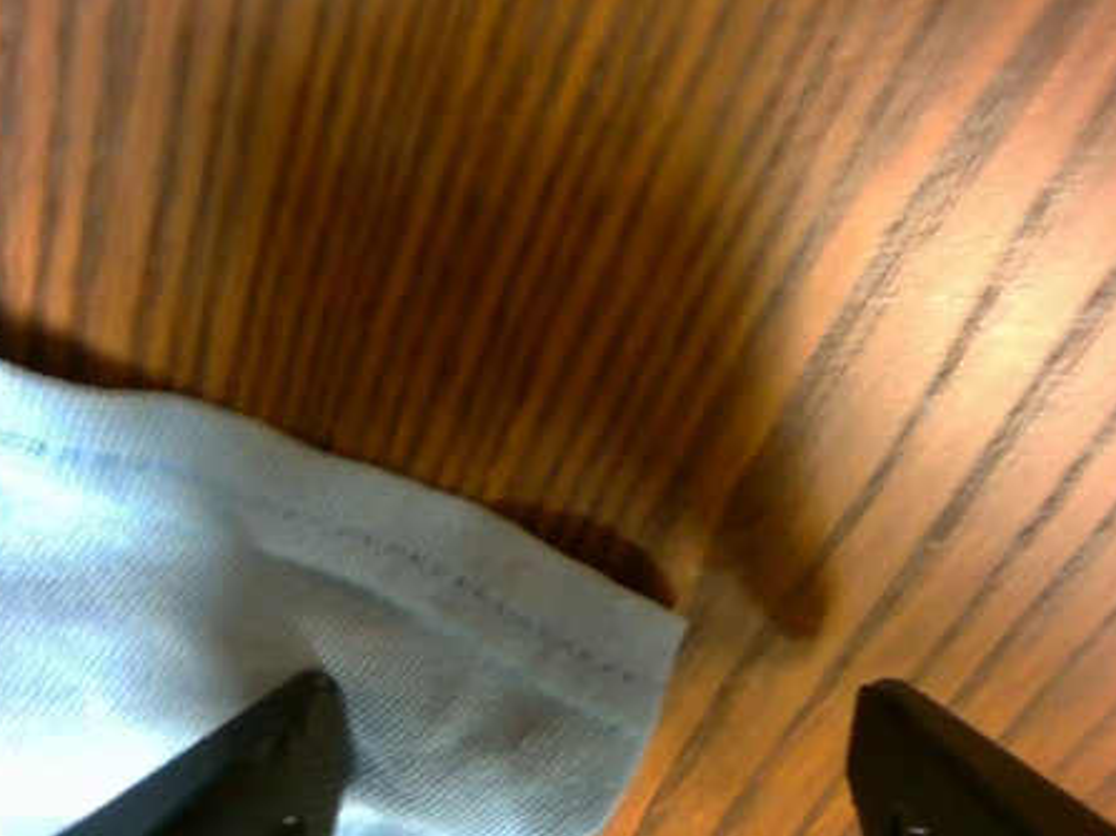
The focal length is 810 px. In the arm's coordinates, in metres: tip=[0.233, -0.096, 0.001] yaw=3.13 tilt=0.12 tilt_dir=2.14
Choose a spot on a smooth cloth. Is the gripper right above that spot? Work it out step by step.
Smooth cloth: pixel (93, 554)
Where the gripper would land: (594, 720)
Error right in the picture ~ -0.053 m
Error up in the picture ~ 0.021 m
Picture right, in the arm's axes = (cos(yaw), sin(yaw)) = (cos(3.13), sin(3.13)) = (-1.000, 0.012)
Picture up, in the arm's axes = (-sin(yaw), cos(yaw)) = (-0.012, -1.000)
Move = error right * picture right + error up * picture up = -0.053 * (-1.000, 0.012) + 0.021 * (-0.012, -1.000) = (0.053, -0.022) m
Goal = tip + move = (0.233, -0.096) + (0.053, -0.022) = (0.286, -0.118) m
Distance to move = sqrt(0.053**2 + (-0.022)**2) = 0.057 m
Lined up (within 0.02 m)? 0.057 >= 0.02, so no
